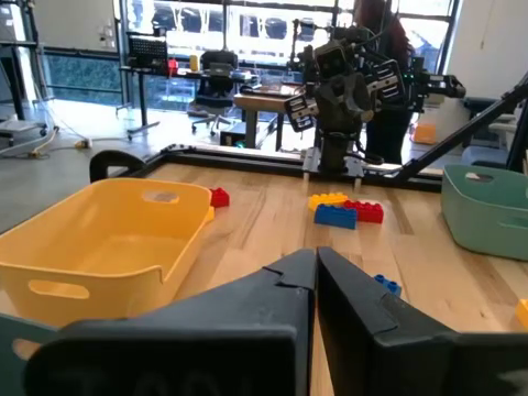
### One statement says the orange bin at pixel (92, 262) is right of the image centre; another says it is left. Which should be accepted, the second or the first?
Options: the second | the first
the second

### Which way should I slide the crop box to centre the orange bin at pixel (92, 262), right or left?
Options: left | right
left

